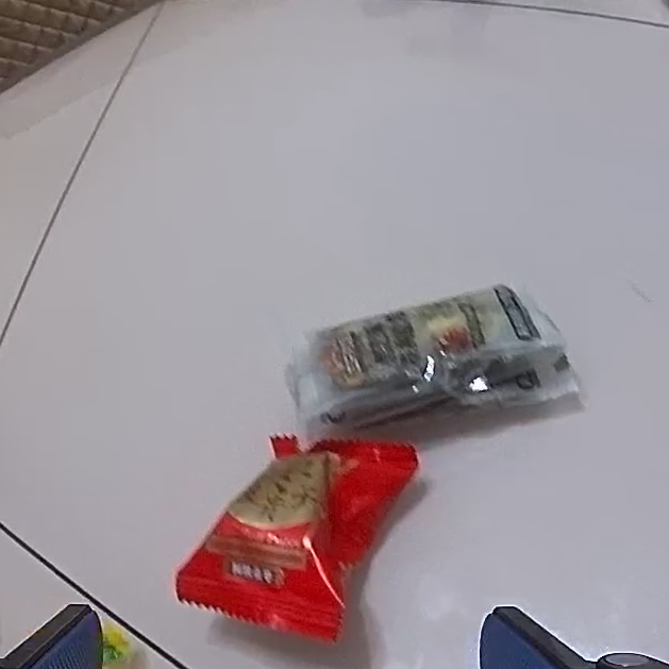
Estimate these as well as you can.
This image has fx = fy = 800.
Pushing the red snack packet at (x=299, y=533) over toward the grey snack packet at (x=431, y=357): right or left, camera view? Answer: right
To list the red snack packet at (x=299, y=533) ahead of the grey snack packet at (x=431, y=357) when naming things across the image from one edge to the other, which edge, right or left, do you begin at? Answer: left
